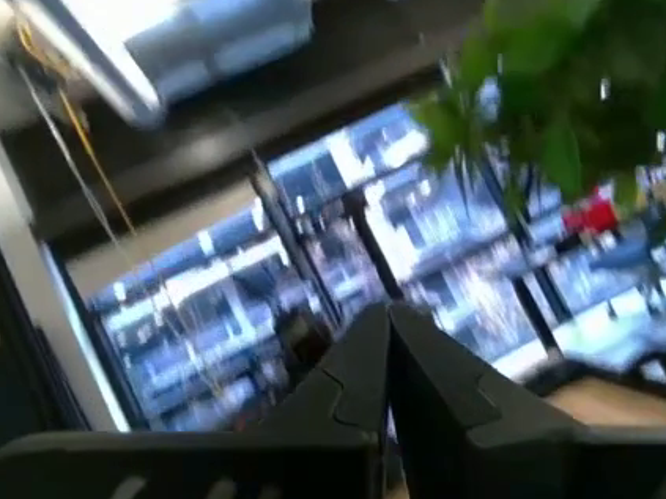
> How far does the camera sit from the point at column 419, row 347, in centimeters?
8.3 cm
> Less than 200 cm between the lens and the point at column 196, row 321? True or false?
false
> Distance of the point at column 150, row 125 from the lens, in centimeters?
246.4 cm
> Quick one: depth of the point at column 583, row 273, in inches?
114.6 in
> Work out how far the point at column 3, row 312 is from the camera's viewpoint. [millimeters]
698 mm
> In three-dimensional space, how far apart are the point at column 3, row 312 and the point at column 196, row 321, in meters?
2.197 m
